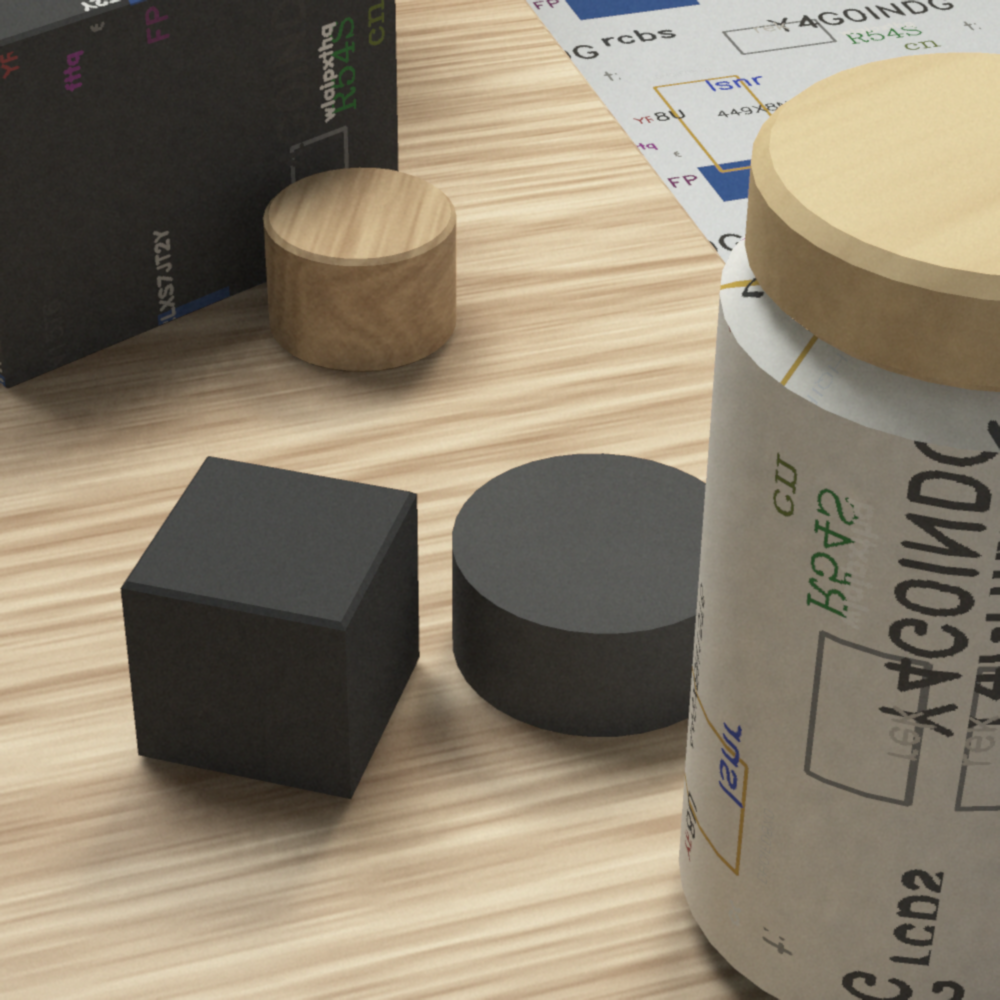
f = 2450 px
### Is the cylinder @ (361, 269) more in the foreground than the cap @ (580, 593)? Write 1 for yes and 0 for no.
0

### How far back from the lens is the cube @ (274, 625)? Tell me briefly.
The cube @ (274, 625) sits 35.6 centimeters from the camera.

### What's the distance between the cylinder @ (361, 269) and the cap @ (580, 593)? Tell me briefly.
The segment joining the cylinder @ (361, 269) and the cap @ (580, 593) has a length of 10.1 centimeters.

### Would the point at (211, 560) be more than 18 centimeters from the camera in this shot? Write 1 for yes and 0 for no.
1

